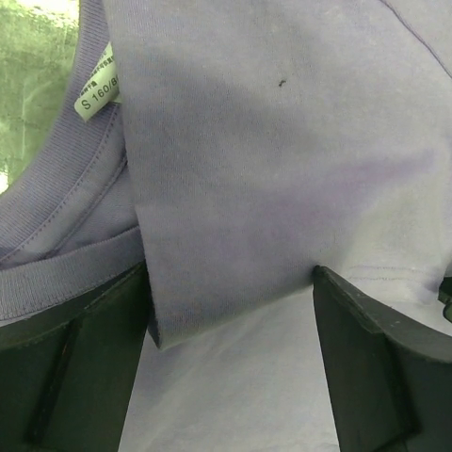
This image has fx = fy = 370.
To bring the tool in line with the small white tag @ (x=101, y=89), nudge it left.
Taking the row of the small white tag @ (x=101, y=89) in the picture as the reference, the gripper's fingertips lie below it.
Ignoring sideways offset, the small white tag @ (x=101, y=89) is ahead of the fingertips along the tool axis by 2.7 centimeters.
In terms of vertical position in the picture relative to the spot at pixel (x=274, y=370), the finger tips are further up.
